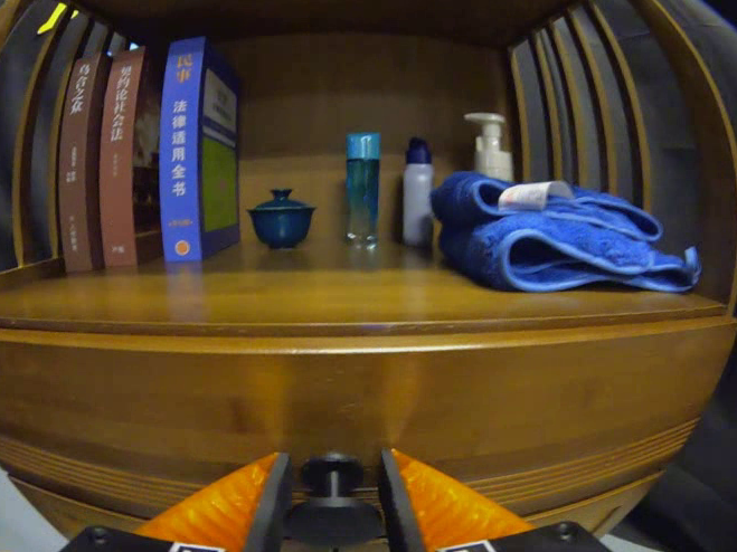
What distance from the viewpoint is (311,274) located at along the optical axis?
23.2 cm

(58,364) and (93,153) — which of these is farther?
(93,153)

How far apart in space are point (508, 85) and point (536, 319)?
18.77 inches

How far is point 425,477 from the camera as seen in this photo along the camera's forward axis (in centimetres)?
10.6

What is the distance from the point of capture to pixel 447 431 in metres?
0.13

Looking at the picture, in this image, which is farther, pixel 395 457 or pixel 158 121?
pixel 158 121

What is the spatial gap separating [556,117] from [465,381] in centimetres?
39.5

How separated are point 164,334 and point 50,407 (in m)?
0.08

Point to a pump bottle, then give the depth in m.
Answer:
(491, 148), 0.378 m

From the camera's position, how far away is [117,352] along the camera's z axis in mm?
110

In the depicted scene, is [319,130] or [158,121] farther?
[319,130]

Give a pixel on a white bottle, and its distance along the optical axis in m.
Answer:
[417, 193], 0.380 m

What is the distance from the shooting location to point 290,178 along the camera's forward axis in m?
0.45

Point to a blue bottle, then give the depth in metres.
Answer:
[362,186], 0.374 metres

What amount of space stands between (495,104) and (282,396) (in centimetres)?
51.8

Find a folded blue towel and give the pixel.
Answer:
[557, 239]

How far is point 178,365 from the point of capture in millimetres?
114

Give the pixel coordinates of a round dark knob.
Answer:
(332, 496)

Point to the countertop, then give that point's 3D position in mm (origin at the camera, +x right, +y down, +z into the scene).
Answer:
(305, 296), at (-30, 11, 172)

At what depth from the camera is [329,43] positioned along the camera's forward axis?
1.361 feet

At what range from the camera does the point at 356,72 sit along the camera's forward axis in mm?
428

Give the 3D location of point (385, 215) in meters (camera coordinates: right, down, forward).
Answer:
(0.022, -0.091, 0.469)

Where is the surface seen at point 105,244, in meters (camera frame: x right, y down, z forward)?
(-0.242, -0.041, 0.278)
